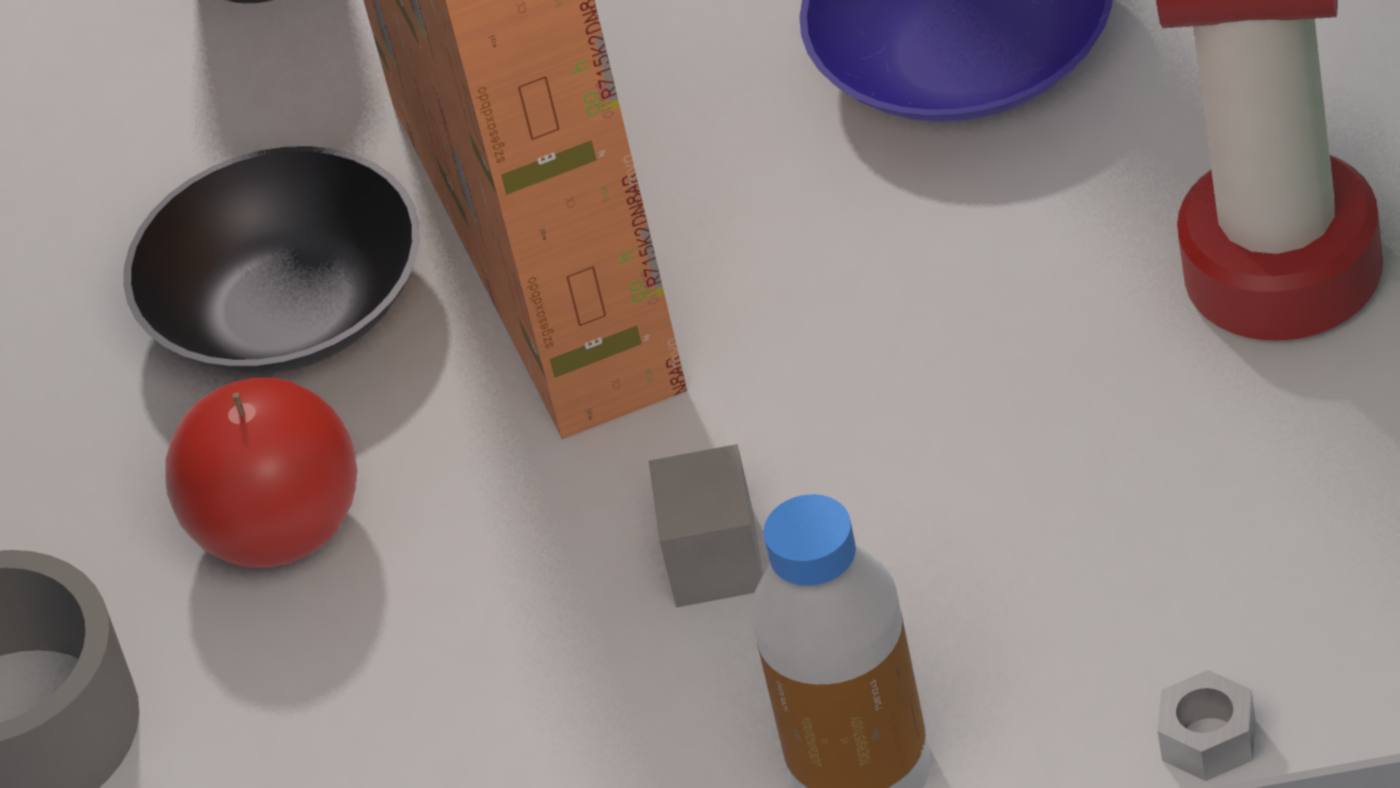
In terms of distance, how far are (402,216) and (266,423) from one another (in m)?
0.150

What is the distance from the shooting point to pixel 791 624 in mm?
1887

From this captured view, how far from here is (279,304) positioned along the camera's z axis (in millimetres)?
2170

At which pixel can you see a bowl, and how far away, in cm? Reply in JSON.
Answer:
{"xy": [272, 259], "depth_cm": 218.8}

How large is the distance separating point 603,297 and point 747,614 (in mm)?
132

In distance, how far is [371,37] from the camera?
2272 millimetres

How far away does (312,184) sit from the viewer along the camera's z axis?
2.191m

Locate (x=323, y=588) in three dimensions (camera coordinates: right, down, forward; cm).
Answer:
(-14.1, 7.3, 207.1)

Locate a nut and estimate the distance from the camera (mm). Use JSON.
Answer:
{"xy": [1200, 705], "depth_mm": 1956}

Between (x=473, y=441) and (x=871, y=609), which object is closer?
(x=871, y=609)

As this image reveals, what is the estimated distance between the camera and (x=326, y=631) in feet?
6.745

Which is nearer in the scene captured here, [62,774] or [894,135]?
[62,774]

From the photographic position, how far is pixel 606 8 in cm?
226.2

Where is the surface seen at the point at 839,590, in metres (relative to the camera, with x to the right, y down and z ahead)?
(0.047, 0.067, 1.881)

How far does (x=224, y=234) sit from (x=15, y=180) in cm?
10.9

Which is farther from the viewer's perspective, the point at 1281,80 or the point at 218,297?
the point at 218,297

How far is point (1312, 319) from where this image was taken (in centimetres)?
206.6

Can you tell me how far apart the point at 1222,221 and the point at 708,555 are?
23.5cm

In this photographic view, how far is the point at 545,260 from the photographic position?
203.5cm
